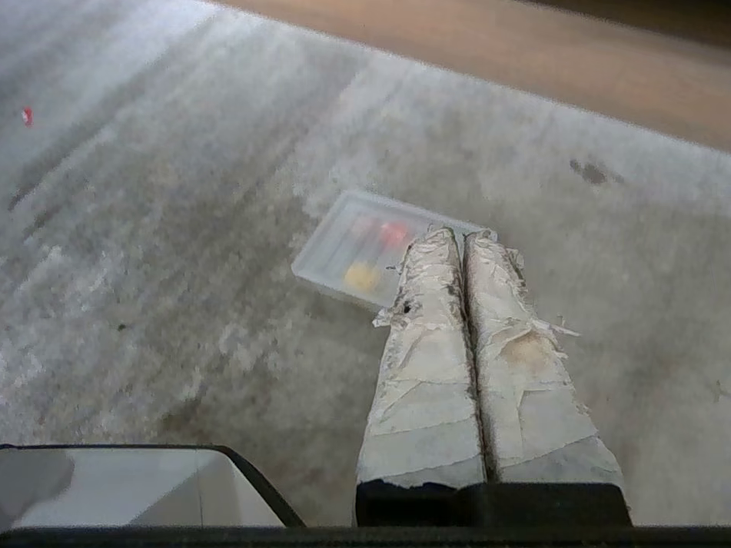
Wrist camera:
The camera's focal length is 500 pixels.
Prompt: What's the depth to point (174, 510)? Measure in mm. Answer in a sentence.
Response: In this image, the depth of point (174, 510) is roughly 442 millimetres.

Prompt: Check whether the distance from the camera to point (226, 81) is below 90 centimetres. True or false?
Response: false

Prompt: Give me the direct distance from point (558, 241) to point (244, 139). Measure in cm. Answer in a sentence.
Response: The segment joining point (558, 241) and point (244, 139) has a length of 65.4 centimetres.

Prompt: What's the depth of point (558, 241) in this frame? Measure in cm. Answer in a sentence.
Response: The depth of point (558, 241) is 79.6 centimetres.

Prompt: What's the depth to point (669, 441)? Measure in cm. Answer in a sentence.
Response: Point (669, 441) appears at a camera distance of 61.4 centimetres.

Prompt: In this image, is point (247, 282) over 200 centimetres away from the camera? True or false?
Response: false

